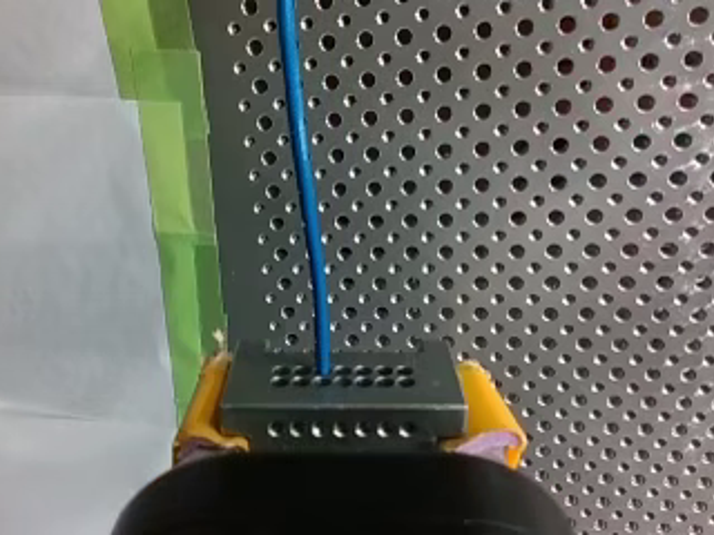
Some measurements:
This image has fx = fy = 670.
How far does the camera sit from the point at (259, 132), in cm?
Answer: 38.4 centimeters
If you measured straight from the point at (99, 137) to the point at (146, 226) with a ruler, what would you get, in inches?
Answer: 2.4 inches
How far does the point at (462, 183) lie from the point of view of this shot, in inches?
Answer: 15.0 inches
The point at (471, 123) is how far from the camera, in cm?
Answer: 36.6 centimeters
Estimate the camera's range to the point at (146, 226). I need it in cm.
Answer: 42.1 centimeters
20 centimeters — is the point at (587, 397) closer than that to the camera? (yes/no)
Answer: no
